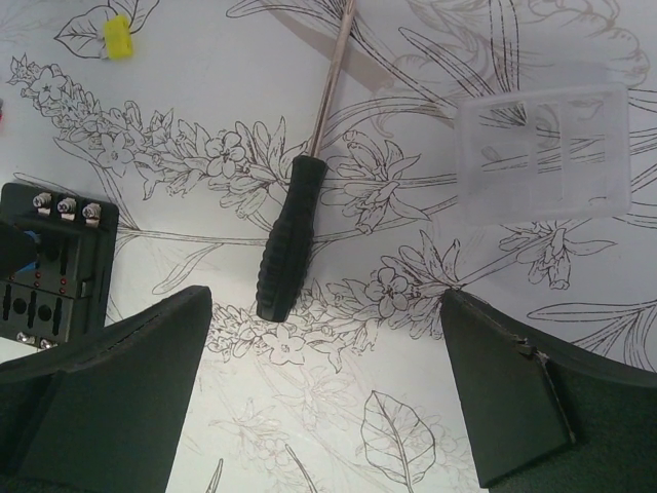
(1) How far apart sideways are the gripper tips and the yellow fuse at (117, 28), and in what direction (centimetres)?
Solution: 10.2 centimetres to the left
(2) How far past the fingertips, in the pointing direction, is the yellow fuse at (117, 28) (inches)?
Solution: approximately 5.1 inches
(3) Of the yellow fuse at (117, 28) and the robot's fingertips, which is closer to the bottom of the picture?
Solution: the robot's fingertips
